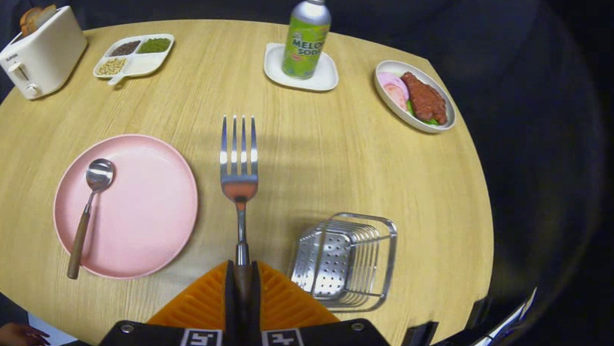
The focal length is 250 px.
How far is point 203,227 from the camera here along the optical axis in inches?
10.51

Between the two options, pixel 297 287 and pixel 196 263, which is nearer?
pixel 297 287

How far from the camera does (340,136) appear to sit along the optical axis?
14.93 inches

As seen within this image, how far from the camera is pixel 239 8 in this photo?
51.0 centimetres

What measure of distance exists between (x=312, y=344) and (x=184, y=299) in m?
0.062

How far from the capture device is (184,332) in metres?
0.058

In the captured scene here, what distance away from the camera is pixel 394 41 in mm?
636

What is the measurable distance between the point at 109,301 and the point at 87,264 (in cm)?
6.4

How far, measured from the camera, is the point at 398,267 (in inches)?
11.89

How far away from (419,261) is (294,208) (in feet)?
0.681

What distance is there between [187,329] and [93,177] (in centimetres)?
30.3

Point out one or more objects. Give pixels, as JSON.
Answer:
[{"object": "fork", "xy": [239, 166]}]

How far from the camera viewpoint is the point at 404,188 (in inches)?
14.22

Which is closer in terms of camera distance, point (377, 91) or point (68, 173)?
point (68, 173)

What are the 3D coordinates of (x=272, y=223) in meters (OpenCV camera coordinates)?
(-0.040, 0.070, 0.290)

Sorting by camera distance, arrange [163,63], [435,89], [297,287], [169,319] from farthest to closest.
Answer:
[435,89]
[163,63]
[297,287]
[169,319]

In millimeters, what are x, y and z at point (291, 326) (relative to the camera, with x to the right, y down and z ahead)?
(-1, 68, 79)

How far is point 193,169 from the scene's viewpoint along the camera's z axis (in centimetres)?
29.6
